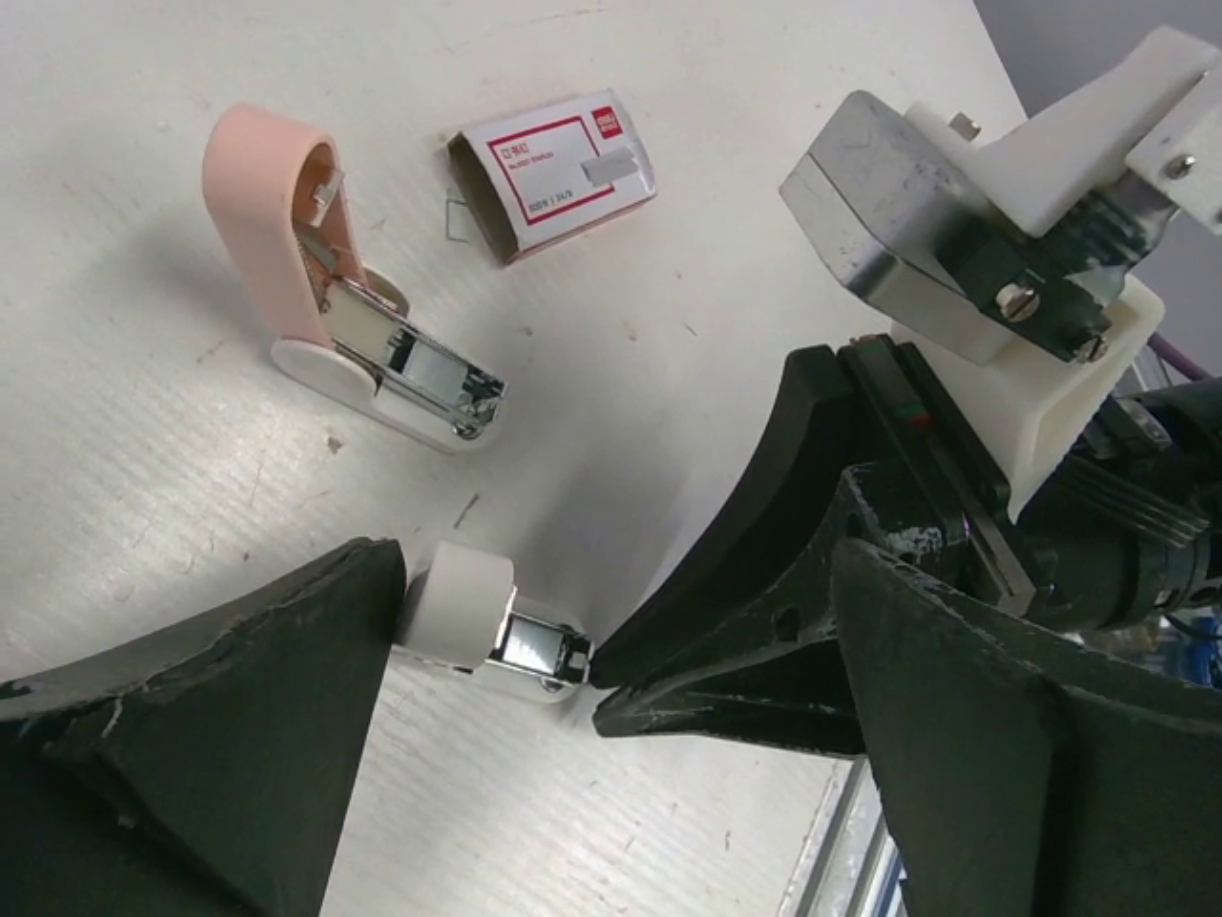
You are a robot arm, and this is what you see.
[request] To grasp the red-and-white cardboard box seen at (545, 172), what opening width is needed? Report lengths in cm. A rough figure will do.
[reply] 4 centimeters
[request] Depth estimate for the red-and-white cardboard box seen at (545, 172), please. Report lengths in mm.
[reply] 231 millimeters
